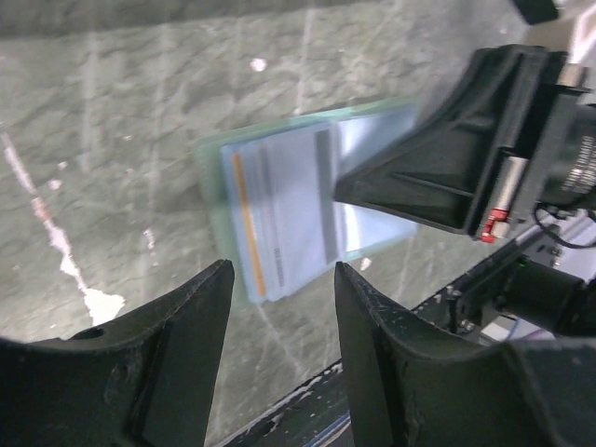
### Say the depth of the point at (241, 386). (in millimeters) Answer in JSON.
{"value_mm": 244}

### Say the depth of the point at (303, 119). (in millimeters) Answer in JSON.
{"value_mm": 212}

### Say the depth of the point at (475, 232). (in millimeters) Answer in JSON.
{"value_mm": 204}

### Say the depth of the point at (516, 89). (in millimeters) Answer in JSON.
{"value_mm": 179}

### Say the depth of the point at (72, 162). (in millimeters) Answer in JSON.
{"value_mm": 156}

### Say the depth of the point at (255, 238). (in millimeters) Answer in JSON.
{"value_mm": 213}

